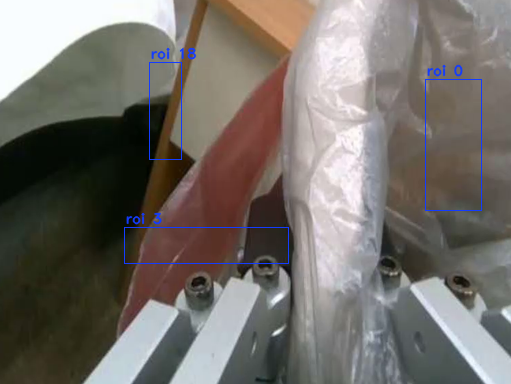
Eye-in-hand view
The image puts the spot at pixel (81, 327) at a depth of 53.3 cm.
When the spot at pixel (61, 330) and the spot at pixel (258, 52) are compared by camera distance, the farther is the spot at pixel (61, 330).
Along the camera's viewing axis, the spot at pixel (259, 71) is 37.4 cm out.
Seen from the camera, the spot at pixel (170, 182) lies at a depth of 50.2 cm.
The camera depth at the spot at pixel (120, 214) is 68.9 cm.
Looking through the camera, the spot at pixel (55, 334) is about 51.1 cm away.
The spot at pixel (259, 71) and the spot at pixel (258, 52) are 1.5 cm apart.
